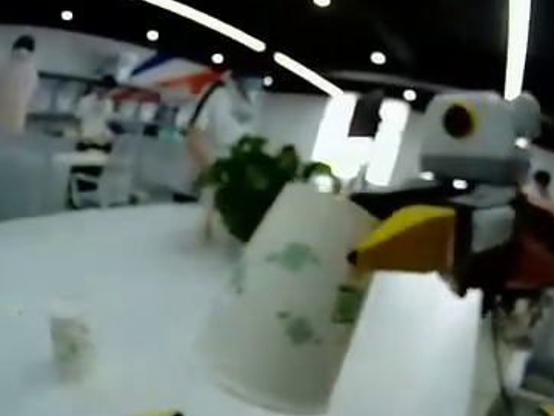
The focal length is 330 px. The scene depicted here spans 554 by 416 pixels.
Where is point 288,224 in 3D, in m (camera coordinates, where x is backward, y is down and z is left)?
(-0.128, 0.006, -0.005)

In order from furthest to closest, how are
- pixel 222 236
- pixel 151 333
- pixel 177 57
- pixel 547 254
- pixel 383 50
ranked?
pixel 177 57
pixel 383 50
pixel 222 236
pixel 151 333
pixel 547 254

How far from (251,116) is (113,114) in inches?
117.57

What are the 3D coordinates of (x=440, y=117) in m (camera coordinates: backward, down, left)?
(-0.205, -0.068, -0.110)

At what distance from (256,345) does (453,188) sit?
0.559 ft

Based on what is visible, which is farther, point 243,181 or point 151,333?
point 243,181

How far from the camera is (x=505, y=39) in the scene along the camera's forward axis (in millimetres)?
2565

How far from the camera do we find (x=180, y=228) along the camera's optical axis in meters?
0.997

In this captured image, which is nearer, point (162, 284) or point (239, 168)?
point (162, 284)

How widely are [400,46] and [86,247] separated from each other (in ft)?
14.143

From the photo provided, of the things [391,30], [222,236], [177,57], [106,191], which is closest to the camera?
[222,236]

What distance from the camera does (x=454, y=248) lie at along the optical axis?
0.134 meters

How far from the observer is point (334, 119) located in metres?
5.513

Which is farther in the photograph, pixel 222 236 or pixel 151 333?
pixel 222 236

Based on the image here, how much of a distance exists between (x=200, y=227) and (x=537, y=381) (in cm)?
134.5

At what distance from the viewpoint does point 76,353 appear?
29.5 cm

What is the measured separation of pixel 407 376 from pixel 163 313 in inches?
15.76

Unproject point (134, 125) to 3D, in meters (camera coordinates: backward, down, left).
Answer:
(-4.642, -1.334, 2.228)

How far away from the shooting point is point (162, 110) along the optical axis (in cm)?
430.6

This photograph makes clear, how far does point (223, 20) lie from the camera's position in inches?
149.60

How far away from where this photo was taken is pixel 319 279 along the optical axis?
0.118 metres

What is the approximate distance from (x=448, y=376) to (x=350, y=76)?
528.3 cm

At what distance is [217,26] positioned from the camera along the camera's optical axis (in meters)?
3.761
